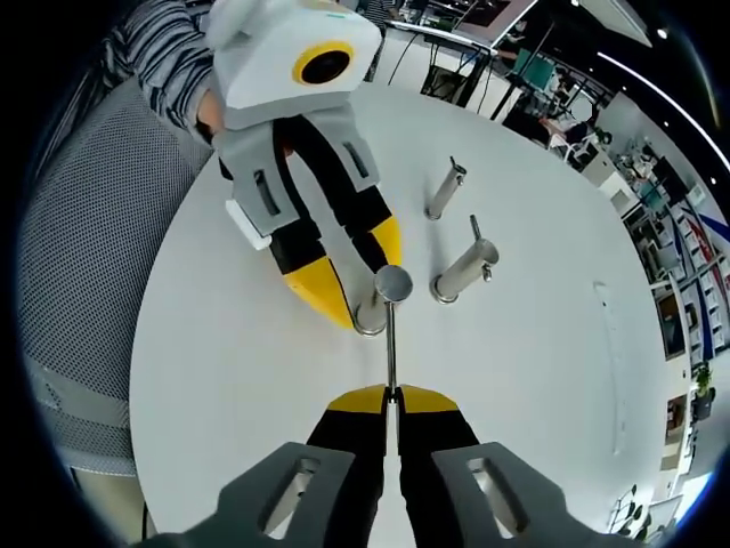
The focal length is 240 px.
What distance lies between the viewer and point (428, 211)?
0.232m

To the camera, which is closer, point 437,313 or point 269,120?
point 269,120

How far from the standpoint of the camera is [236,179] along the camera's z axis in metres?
0.092

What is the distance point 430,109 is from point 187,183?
436 millimetres

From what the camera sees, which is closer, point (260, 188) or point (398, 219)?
point (260, 188)

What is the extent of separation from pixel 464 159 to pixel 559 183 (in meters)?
0.309

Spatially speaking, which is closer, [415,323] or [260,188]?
[260,188]

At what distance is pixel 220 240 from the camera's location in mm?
171

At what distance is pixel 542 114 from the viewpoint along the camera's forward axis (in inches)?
58.01

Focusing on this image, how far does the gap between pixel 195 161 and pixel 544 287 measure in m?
0.455

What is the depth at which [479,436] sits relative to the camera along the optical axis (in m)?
0.149

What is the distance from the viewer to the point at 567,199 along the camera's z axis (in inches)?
15.17

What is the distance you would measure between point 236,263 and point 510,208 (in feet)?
1.067

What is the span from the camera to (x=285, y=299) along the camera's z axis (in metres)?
0.164

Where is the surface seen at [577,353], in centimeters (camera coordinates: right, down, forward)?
(24.0, 8.8, 21.0)

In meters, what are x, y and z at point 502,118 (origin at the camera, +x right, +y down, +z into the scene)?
(1.028, -1.355, 1.496)

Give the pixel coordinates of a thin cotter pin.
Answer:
(391, 343)

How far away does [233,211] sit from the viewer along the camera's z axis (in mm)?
96
